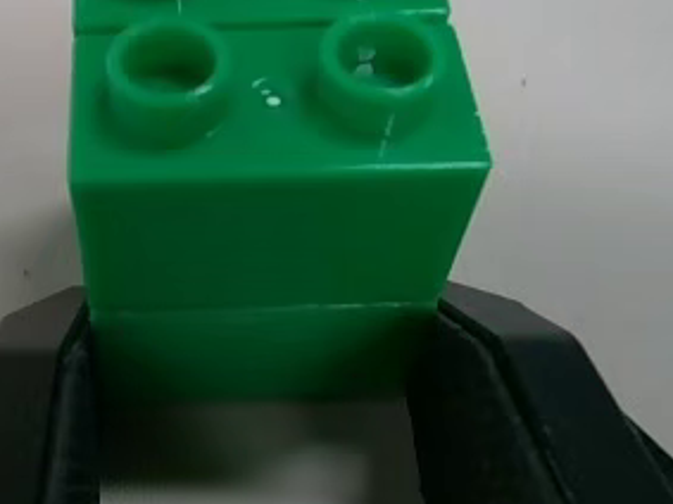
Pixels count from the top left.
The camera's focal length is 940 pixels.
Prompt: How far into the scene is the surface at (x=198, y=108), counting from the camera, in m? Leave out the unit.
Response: 0.074

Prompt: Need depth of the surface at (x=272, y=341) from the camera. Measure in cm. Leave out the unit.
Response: 9.3

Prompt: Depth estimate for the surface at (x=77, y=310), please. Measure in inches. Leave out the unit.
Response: 3.6

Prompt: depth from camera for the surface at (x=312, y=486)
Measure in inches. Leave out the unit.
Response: 3.4

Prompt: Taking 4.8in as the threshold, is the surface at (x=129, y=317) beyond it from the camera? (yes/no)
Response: No.

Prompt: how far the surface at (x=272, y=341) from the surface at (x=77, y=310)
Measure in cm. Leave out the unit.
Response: 2.0

